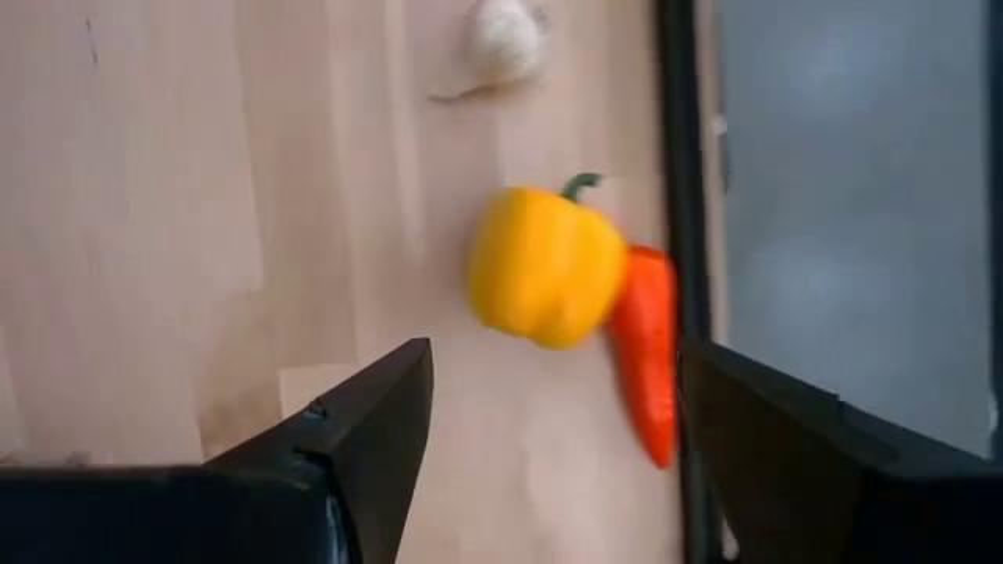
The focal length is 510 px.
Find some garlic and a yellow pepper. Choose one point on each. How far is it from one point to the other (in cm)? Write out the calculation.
Garlic: at (506, 32), depth ~ 25.4 cm
Yellow pepper: at (549, 259), depth ~ 23.9 cm
Gap in the image plane ~ 11.6 cm
Depth gap = 25.4 - 23.9 = 1.5 cm
Straight-line distance = sqrt(gap in the image plane**2 + depth gap**2) = sqrt(11.6**2 + 1.5**2) = 11.7 cm
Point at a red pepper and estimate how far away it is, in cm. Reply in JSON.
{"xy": [646, 329], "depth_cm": 28.2}
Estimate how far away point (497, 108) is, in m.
0.298
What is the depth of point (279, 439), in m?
0.064
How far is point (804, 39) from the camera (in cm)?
32.2
